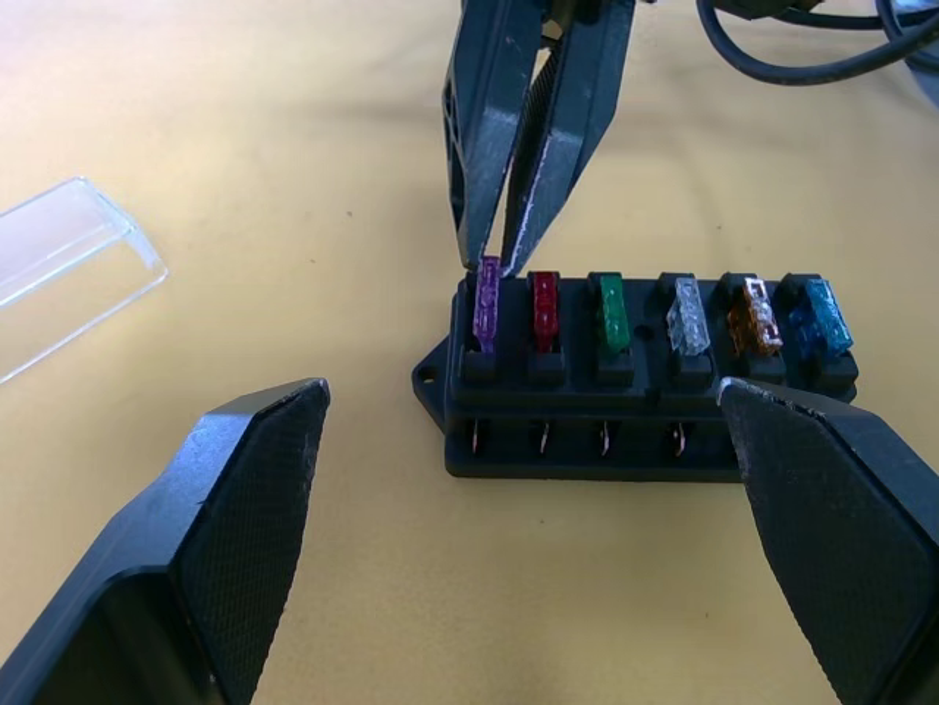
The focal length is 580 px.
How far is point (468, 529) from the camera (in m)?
0.143
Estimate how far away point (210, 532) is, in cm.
6.2
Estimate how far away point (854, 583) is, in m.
0.067
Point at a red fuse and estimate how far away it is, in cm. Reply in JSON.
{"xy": [543, 279], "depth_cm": 13.5}
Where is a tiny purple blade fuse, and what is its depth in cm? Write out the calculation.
Pixel: (487, 279)
Endpoints: (483, 351), (489, 256)
Size in pixels = √((489 − 483)² + (351 − 256)²) = 95 px
True size ≈ 2.2 cm
Depth = focal length × true size / size in pixels = 580 × 2.2 / 95 = 13.4 cm
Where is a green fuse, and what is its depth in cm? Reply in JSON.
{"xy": [611, 315], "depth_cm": 13.1}
